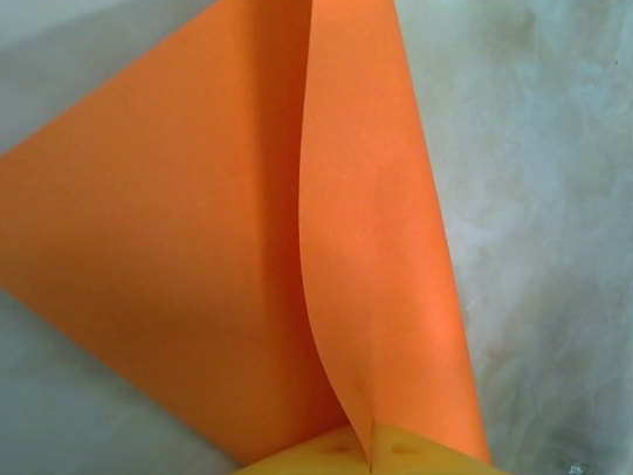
[request] In the image from the wrist camera, what shift lines the gripper up on the creased orange paper at (240, 277)?
[reply] Just 0.8 inches to the left and 1.5 inches up.
[request] From the camera, how far is the creased orange paper at (240, 277)?
[reply] That's 3.0 inches.
